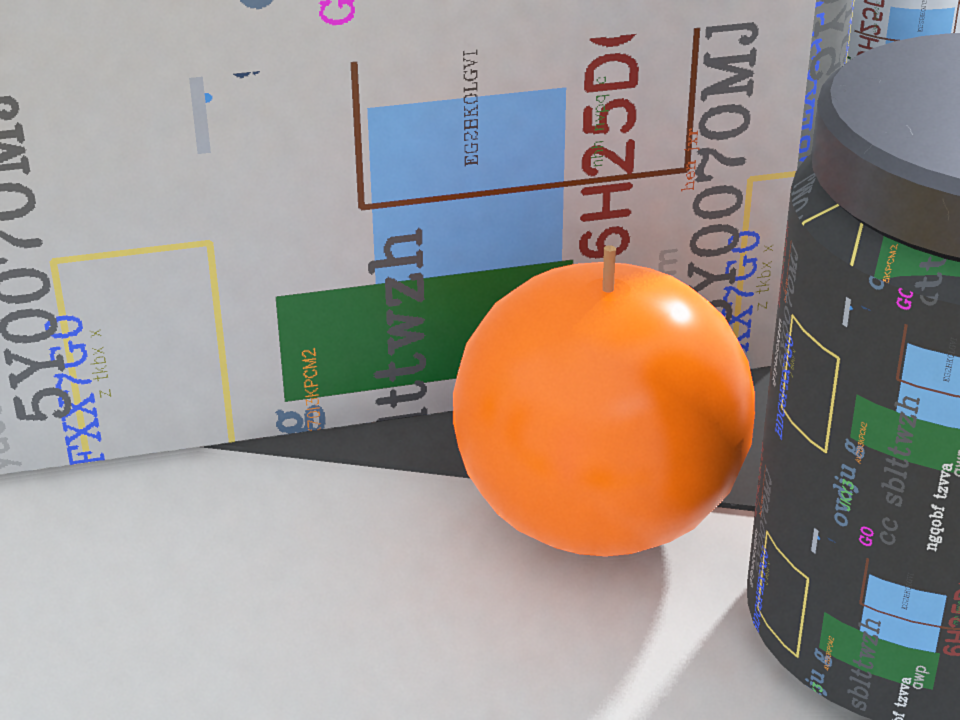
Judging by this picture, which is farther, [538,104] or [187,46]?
[538,104]

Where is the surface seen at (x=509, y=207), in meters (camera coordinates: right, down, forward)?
(0.007, -0.037, 0.393)

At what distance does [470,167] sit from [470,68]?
2.5 cm

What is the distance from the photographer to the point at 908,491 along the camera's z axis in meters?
0.293

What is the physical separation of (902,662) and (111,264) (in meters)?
0.194

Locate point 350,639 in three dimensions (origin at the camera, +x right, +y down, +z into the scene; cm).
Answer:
(-2.8, 6.1, 35.5)

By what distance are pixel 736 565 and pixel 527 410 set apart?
0.227 feet

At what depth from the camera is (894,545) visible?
30.1 cm

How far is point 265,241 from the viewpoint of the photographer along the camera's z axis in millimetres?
383

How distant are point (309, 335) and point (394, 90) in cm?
6.6

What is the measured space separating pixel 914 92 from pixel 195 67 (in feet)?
0.504

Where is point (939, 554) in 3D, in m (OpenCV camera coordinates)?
(0.083, 0.035, 0.298)

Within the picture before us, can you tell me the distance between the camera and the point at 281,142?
370mm

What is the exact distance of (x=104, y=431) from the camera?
0.401 metres

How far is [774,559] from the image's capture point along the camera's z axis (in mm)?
330

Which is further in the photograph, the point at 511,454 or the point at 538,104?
the point at 538,104

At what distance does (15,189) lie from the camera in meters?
0.361

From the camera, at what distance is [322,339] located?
401mm

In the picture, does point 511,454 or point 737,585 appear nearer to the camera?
point 511,454

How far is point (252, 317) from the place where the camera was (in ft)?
1.290

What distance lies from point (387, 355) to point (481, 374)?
60 mm
